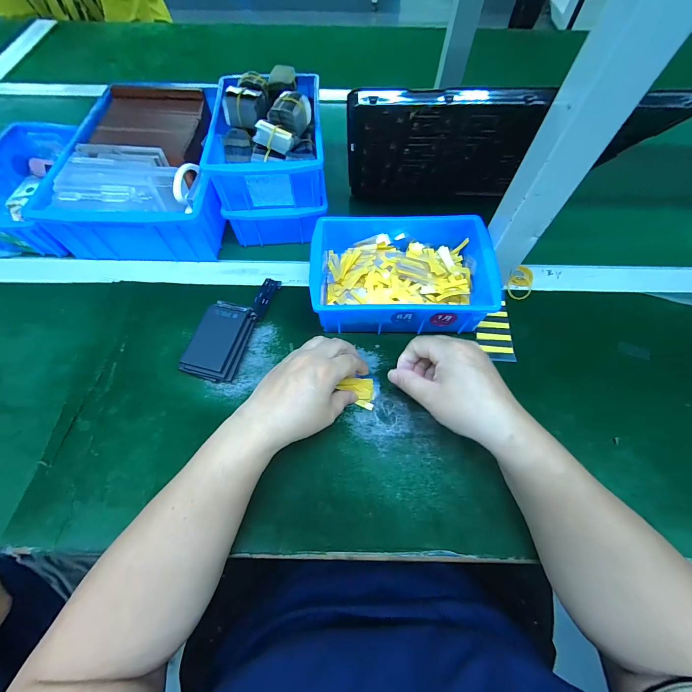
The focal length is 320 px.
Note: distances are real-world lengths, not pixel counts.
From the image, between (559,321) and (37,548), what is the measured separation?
0.594 m

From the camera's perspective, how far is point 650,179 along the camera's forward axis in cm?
138.8

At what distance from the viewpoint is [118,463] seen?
1.038ft

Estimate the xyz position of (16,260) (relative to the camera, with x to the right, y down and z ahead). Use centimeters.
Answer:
(-46.6, -12.2, 45.1)

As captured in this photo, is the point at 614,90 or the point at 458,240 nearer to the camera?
the point at 614,90

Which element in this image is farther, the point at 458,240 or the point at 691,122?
the point at 691,122

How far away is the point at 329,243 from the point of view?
41.3 cm

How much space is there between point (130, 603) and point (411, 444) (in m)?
0.250

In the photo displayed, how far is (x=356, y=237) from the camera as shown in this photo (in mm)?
419

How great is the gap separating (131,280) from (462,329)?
1.408ft

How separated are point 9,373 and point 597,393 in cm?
67.1

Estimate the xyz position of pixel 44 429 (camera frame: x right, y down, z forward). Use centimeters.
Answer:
(-31.4, 8.7, 33.1)

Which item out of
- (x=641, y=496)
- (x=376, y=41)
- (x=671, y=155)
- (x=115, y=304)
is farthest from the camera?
(x=671, y=155)

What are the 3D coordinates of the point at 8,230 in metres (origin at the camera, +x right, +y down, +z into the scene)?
(-0.430, -0.147, 0.406)

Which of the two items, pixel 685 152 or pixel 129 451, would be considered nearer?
pixel 129 451

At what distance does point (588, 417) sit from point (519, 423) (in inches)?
6.86

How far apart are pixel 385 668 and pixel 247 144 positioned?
0.507m

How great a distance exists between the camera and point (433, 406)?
0.261 meters

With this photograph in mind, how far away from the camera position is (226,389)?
13.89 inches

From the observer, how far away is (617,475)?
0.315 m

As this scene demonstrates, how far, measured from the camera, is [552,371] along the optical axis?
0.373 m

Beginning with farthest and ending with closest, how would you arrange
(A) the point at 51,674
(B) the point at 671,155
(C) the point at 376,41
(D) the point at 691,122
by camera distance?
(B) the point at 671,155, (D) the point at 691,122, (C) the point at 376,41, (A) the point at 51,674

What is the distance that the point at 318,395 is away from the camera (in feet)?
0.903
